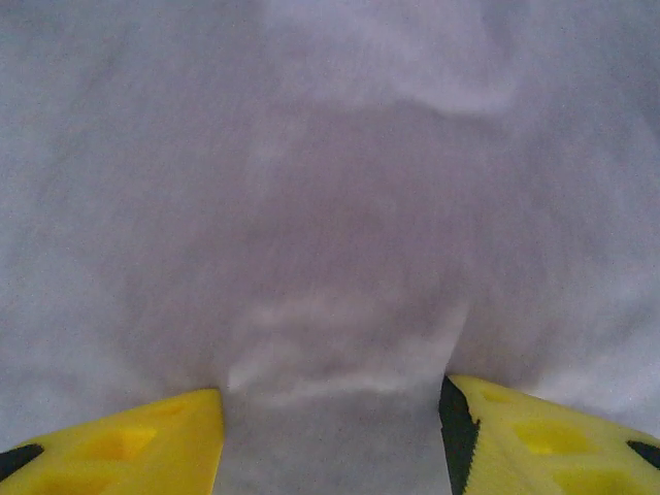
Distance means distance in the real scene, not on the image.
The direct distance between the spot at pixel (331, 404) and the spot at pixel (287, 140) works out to sixty-three millimetres.
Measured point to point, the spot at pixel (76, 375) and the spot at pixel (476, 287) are ninety-six millimetres apart.
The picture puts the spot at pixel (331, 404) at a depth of ninety-nine millimetres.
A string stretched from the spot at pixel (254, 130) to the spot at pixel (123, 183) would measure thirty millimetres.
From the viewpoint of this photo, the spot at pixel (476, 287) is ninety-three millimetres away.
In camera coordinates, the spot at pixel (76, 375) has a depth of ninety-six millimetres.
